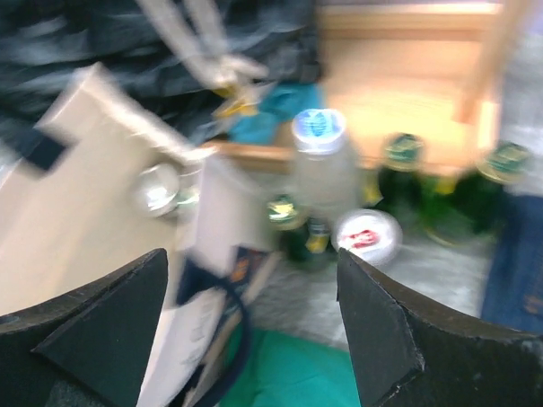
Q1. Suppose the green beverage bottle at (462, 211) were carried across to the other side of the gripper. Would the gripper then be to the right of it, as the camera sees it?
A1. yes

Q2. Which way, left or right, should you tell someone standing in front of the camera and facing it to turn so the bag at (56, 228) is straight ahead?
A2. right

